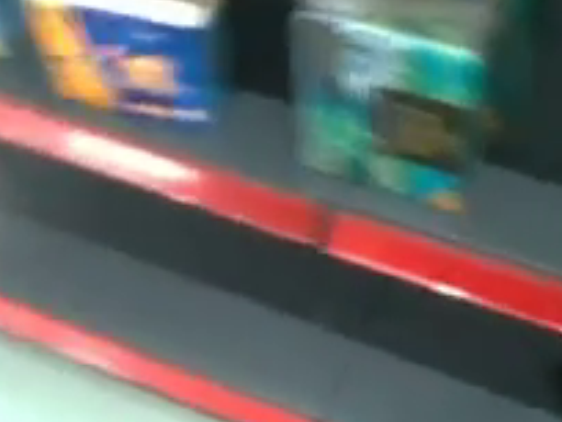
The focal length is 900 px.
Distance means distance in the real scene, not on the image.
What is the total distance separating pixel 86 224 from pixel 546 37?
629 millimetres

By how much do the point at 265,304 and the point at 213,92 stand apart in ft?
1.32

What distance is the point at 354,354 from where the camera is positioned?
108.5 cm

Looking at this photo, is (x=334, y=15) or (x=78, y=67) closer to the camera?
(x=334, y=15)

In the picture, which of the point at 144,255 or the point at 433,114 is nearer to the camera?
the point at 433,114

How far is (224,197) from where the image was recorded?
31.82 inches

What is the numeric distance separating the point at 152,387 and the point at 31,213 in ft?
0.94

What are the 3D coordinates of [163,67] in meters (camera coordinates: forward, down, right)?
(0.764, -0.122, -0.100)

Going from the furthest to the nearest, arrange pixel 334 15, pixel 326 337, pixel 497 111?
pixel 326 337 > pixel 497 111 > pixel 334 15

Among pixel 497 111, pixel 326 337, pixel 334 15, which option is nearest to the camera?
pixel 334 15

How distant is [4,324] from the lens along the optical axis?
1.14 metres

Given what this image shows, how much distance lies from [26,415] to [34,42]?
1.693ft

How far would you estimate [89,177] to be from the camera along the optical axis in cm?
123.9

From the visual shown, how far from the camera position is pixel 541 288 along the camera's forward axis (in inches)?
28.92

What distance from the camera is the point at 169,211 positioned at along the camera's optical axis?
1.20 metres

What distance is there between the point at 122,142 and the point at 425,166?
0.905ft

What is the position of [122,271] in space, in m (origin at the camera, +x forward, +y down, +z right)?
(1.149, 0.076, -0.200)

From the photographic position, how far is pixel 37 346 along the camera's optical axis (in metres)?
1.21

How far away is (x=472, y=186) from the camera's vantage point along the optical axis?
0.79 m

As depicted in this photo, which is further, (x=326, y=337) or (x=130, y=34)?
(x=326, y=337)

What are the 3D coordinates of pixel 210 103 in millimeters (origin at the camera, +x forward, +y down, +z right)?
(784, -94, -61)

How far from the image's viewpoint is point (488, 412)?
1.05 metres

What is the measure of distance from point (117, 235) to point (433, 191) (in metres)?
0.55
